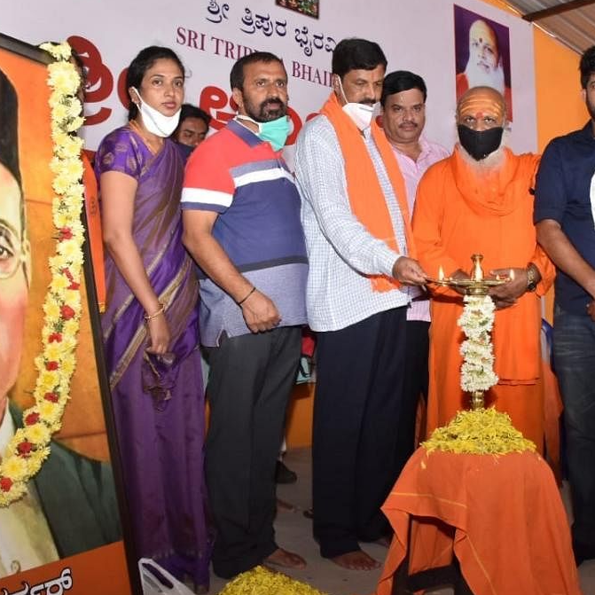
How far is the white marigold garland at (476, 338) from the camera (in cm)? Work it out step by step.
Edges: (476, 295), (479, 392)
True size: about 28.8 cm
Apparent size = sqrt((479 - 476)^2 + (392 - 295)^2) = 97 px
Focal length: about 810 px
Distance = focal length * true size / apparent size = 810 * 28.8 / 97 = 240.5 cm
